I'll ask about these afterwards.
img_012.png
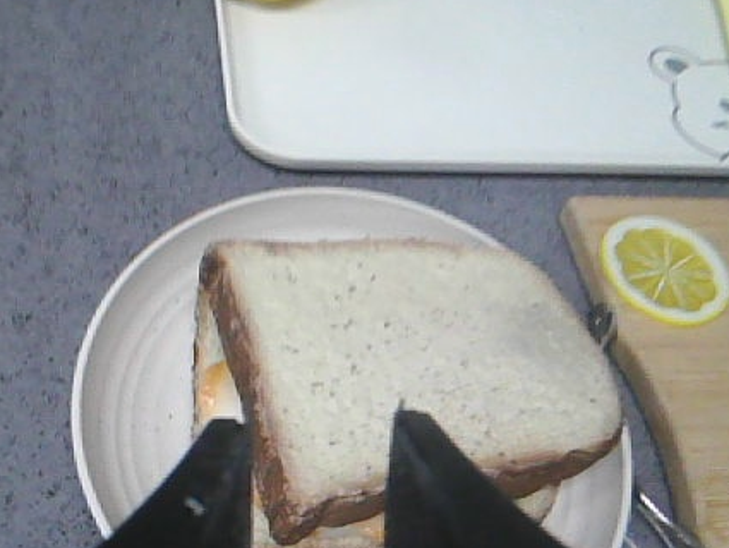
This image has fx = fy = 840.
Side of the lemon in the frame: right.
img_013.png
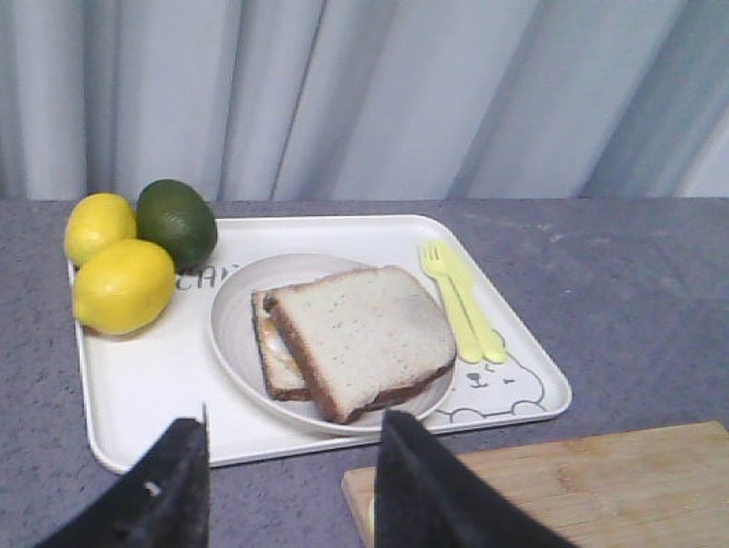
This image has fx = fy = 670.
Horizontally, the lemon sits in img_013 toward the left.
